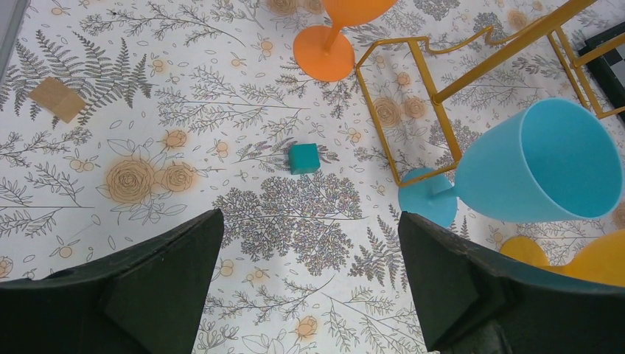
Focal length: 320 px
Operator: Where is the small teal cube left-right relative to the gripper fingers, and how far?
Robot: 0.7 centimetres left
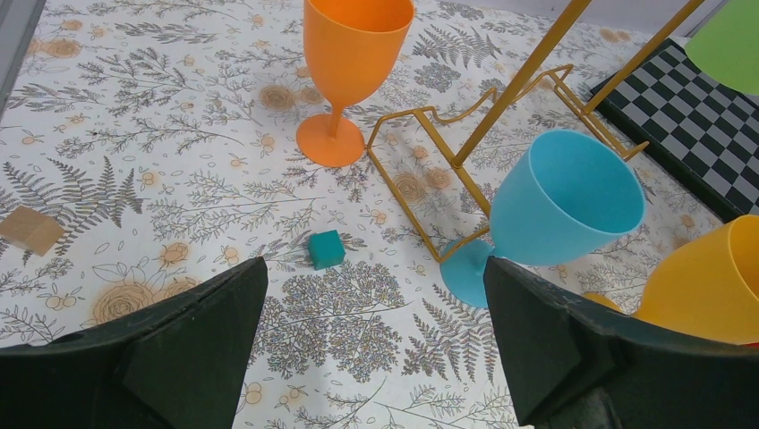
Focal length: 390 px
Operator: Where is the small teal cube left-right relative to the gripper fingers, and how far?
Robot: 4.7 centimetres left
